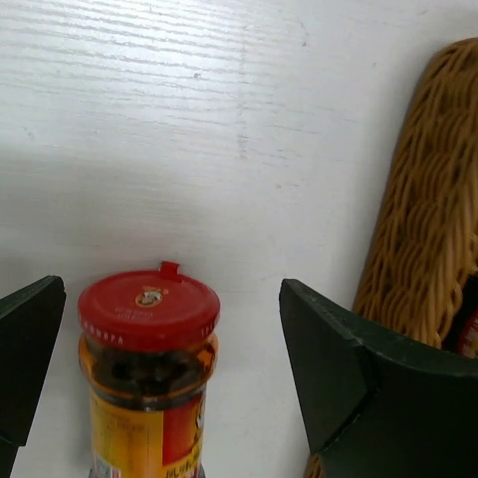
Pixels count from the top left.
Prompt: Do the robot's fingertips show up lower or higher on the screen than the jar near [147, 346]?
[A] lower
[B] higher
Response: B

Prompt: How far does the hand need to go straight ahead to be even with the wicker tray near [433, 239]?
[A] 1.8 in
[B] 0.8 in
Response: A

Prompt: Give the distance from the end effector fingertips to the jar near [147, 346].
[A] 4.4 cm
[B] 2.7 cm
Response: B

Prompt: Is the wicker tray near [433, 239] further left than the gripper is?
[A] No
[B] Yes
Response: A

